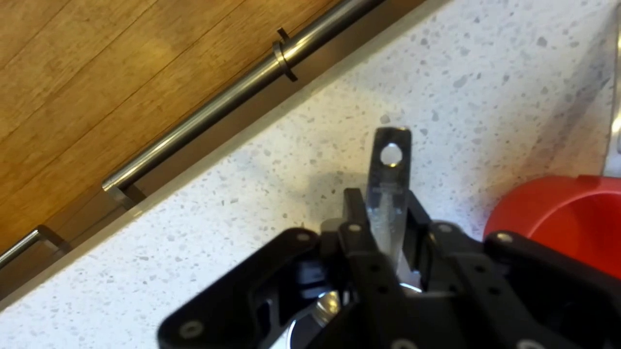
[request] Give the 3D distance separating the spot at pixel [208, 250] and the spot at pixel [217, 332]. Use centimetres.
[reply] 13.7 centimetres
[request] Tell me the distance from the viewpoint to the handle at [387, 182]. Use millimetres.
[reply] 151 millimetres
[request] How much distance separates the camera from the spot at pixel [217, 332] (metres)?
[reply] 0.081 metres
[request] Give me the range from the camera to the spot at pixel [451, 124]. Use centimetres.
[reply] 17.6 centimetres
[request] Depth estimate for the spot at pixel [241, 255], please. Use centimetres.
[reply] 21.4 centimetres
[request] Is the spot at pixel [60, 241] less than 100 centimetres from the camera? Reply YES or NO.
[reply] YES
